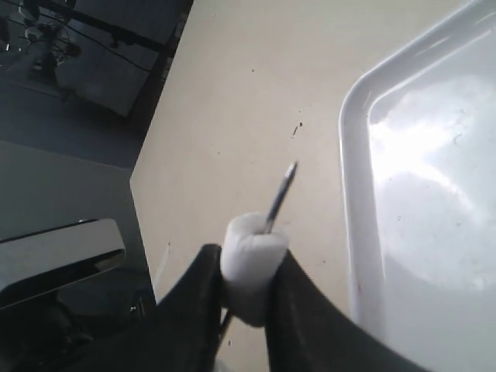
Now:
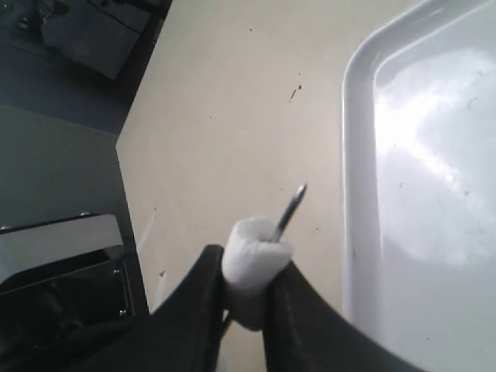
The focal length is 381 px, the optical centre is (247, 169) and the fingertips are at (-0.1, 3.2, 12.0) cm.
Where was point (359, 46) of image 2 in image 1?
[353, 86]
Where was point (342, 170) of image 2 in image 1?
[343, 205]
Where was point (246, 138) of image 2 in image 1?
[252, 173]
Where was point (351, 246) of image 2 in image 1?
[356, 280]
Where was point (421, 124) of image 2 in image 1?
[413, 158]
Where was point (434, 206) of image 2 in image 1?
[430, 237]
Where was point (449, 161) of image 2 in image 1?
[441, 194]
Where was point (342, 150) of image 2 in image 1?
[342, 185]
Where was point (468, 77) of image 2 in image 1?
[453, 114]
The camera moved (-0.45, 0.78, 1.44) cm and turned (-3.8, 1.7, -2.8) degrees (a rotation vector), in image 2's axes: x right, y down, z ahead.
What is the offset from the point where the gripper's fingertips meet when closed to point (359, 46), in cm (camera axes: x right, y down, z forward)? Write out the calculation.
Same point in image 1: (353, 86)
Lens distortion: small
Without the rotation = (353, 86) rotated by (3.8, -1.7, 2.8) degrees = (347, 65)
Shift in y = 65 - 46 = 19 px
Pixels from centre = 65 - 169 = -104 px
Depth = (focal length * move down - pixels from centre * move ahead) / shift = (381 * 0.78 - (-104) * 1.44) / 19 = (297.18 - (-149.76)) / 19 = 446.94 / 19 = 23.5 cm
Right of the camera = (x - centre x) * depth / focal length = (359 - 247) * 23.5 / 381 = 6.9 cm
Down from the camera = (y - centre y) * depth / focal length = (46 - 169) * 23.5 / 381 = -7.6 cm
Offset = (right, down, depth) - fingertips = (6.9, -7.6, 23.5) - (-0.1, 3.2, 12.0) = (7.0, -10.8, 11.5) cm
Would closing now pinch that exact spot? no
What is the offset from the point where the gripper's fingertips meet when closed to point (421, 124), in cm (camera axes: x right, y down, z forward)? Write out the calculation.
Same point in image 1: (413, 158)
Lens distortion: small
Without the rotation = (413, 158) rotated by (3.8, -1.7, 2.8) degrees = (401, 141)
Shift in x = 401 - 421 = -20 px
Pixels from centre = 401 - 247 = 154 px
Depth = (focal length * move right - pixels from centre * move ahead) / shift = (381 * (-0.45) - 154 * 1.44) / (-20) = (-171.45 - 221.76) / (-20) = -393.21 / (-20) = 19.7 cm
Right of the camera = (x - centre x) * depth / focal length = (421 - 247) * 19.7 / 381 = 9.0 cm
Down from the camera = (y - centre y) * depth / focal length = (124 - 169) * 19.7 / 381 = -2.3 cm
Offset = (right, down, depth) - fingertips = (9.0, -2.3, 19.7) - (-0.1, 3.2, 12.0) = (9.1, -5.5, 7.7) cm
Would closing now pinch that exact spot? no
